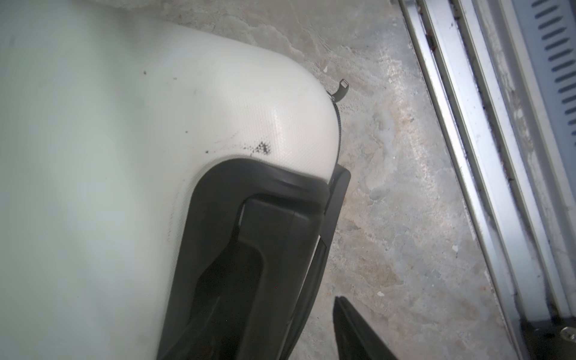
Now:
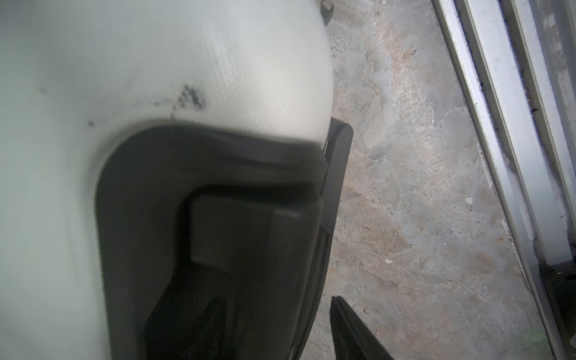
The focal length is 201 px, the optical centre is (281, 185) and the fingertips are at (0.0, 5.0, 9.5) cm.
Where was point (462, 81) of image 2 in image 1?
[449, 147]
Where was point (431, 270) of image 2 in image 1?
[419, 309]
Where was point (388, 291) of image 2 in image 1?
[379, 324]
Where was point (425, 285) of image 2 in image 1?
[414, 323]
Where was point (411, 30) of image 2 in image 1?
[410, 103]
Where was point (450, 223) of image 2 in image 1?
[437, 266]
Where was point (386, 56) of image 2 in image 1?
[389, 120]
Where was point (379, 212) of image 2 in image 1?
[374, 246]
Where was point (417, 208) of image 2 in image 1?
[408, 247]
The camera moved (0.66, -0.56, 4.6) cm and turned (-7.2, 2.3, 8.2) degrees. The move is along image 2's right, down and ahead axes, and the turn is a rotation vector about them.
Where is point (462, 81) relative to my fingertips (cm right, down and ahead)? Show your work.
Same point in image 1: (449, 147)
Lens distortion: small
With the camera's turn undone = (449, 147) rotated by (7.2, -2.3, -8.2) degrees = (433, 98)
Parallax in x = 433 - 462 = -29 px
Pixels from centre = 433 - 281 = 152 px
Depth = (focal length × move right - pixels from centre × move ahead) / parallax = (201 × 0.66 - 152 × 4.6) / (-29) = (132.66 - 699.2) / (-29) = -566.54 / (-29) = 19.5 cm
Right of the camera ≈ 17.5 cm
Down from the camera ≈ -9.5 cm
From the fingertips = (right, down, depth) - fingertips = (17.5, -9.5, 19.5) - (0.0, 5.0, 9.5) = (17.5, -14.5, 10.0) cm
Is that point where the fingertips would close? no
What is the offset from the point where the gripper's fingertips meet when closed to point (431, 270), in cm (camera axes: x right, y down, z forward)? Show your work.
Same point in image 1: (419, 309)
Lens distortion: small
With the camera's turn undone = (419, 309) rotated by (7.2, -2.3, -8.2) degrees = (413, 256)
Parallax in x = 413 - 431 = -18 px
Pixels from centre = 413 - 281 = 132 px
Depth = (focal length × move right - pixels from centre × move ahead) / parallax = (201 × 0.66 - 132 × 4.6) / (-18) = (132.66 - 607.2) / (-18) = -474.54 / (-18) = 26.4 cm
Right of the camera ≈ 19.7 cm
Down from the camera ≈ 10.4 cm
From the fingertips = (right, down, depth) - fingertips = (19.7, 10.4, 26.4) - (0.0, 5.0, 9.5) = (19.7, 5.4, 16.9) cm
Is that point where the fingertips would close? no
